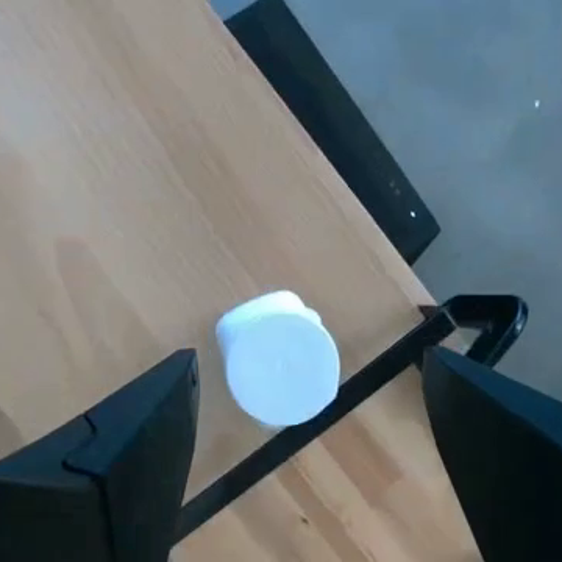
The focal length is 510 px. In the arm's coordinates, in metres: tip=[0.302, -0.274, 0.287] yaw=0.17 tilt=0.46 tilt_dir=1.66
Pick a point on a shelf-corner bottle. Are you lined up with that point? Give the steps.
Shelf-corner bottle: pixel (280, 358)
Spot straight below the gripper: (295, 354)
Gap right in the image ≈ -0.005 m
Gap up in the image ≈ -0.001 m
Image right, in the arm's axes = (cos(yaw), sin(yaw)) = (cos(0.17), sin(0.17)) = (0.986, 0.169)
Image up, in the arm's axes = (-sin(yaw), cos(yaw)) = (-0.169, 0.986)
Move = gap right × image right + gap up × image up = -0.005 × (0.986, 0.169) + (-0.001) × (-0.169, 0.986) = (-0.005, -0.002) m
New position = tip + move = (0.302, -0.274) + (-0.005, -0.002) = (0.297, -0.276) m
Distance to move = √((-0.005)² + (-0.002)²) = 0.005 m
Lined up (within 0.02 m)? 0.005 < 0.02, so yes
